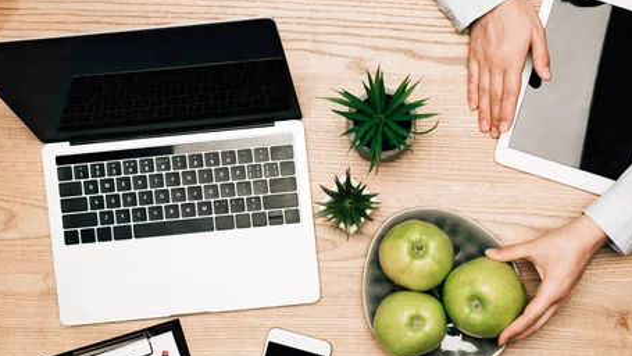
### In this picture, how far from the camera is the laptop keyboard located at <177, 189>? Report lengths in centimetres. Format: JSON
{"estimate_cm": 113.4}

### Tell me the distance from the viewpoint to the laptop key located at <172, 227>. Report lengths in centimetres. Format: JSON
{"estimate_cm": 113.3}

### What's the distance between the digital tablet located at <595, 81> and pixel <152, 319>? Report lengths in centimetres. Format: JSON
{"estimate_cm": 58.7}

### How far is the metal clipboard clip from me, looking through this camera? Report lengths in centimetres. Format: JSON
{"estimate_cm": 113.8}

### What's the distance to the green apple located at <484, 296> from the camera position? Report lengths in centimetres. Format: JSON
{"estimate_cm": 107.4}

